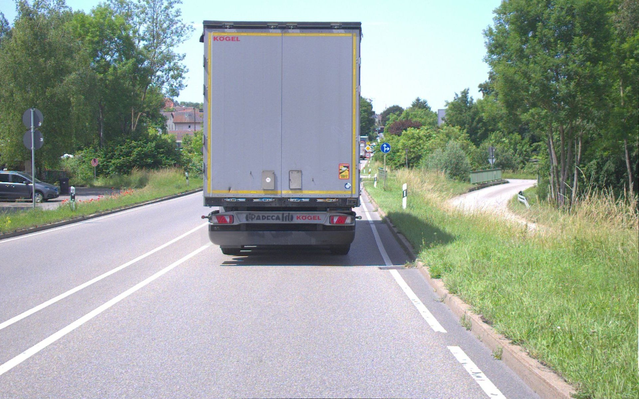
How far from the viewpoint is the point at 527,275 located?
13.7m

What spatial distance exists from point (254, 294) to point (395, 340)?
409 cm

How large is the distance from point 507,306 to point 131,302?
182 inches

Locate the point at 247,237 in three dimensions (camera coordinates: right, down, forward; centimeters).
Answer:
(-112, 66, 1815)

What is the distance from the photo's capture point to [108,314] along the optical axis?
484 inches

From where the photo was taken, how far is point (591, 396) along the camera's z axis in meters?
7.25

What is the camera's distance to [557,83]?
5780 cm

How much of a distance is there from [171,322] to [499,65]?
47.4 m

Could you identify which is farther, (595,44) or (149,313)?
(595,44)

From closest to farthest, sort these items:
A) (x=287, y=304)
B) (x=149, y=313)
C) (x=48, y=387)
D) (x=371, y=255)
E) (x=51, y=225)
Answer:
(x=48, y=387)
(x=149, y=313)
(x=287, y=304)
(x=371, y=255)
(x=51, y=225)

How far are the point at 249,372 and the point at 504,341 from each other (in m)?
2.33

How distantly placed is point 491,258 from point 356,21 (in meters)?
4.50

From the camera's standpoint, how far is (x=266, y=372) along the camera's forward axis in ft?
28.9

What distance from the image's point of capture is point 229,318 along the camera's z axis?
1225 cm

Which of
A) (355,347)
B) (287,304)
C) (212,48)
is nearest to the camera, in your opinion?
(355,347)

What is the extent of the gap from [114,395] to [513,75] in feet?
160

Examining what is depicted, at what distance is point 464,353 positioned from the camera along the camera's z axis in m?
9.82

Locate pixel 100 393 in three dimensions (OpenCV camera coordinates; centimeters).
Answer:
(-151, 137, 793)

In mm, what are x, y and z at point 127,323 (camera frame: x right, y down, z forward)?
(-1929, 1291, 11584)

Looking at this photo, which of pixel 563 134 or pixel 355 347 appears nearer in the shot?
pixel 355 347

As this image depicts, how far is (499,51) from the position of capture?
57331 millimetres

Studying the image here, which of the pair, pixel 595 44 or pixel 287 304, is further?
pixel 595 44

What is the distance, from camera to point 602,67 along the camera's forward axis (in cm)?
5508
